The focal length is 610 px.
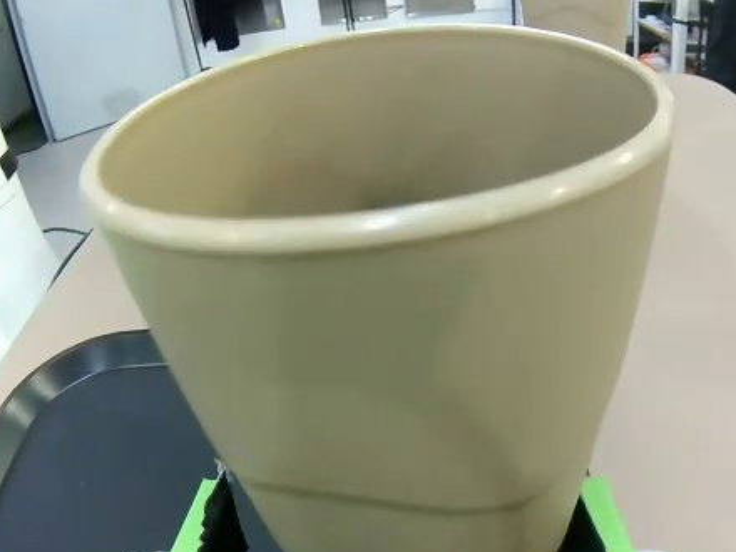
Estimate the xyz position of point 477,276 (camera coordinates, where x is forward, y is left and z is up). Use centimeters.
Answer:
(5.6, -1.0, 0.0)

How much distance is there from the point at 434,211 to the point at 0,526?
25.3 centimetres

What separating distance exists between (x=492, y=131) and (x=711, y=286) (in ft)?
0.754

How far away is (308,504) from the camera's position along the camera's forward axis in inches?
3.26

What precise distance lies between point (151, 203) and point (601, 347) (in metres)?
0.070

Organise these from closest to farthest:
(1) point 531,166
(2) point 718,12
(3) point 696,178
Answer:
(1) point 531,166 → (3) point 696,178 → (2) point 718,12

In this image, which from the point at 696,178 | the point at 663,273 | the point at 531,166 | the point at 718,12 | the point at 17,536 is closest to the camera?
the point at 531,166

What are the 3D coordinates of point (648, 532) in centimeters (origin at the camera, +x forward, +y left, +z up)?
(17.9, -9.6, -8.7)

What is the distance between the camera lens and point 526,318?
0.061 meters

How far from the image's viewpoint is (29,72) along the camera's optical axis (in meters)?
3.493

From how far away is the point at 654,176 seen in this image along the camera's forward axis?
6.3 cm

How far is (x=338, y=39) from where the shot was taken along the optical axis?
0.381ft

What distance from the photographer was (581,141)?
3.85 inches

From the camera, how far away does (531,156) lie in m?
0.112

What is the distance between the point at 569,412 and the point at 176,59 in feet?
12.754

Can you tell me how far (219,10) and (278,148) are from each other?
362.8cm

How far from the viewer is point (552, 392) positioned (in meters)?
0.071

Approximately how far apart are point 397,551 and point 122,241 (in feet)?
0.202

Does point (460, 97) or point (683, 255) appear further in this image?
point (683, 255)

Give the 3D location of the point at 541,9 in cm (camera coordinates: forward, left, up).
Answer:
(37.1, -11.4, 18.1)

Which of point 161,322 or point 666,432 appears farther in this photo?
point 666,432

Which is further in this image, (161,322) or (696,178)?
(696,178)

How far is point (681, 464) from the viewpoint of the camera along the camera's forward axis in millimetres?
199
